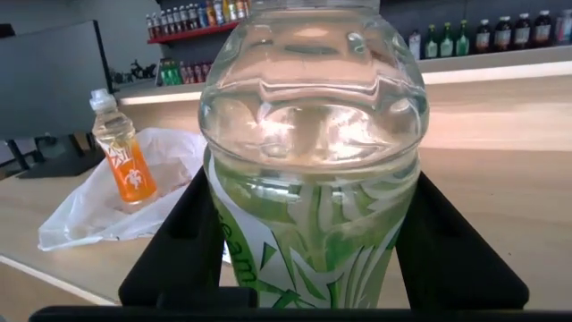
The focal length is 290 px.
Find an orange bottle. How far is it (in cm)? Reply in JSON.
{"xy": [113, 130], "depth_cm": 54.3}
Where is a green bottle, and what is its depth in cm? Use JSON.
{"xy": [461, 47], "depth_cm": 172.5}
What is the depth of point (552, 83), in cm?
48.5
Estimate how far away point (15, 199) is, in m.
0.765
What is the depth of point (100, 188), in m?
0.605
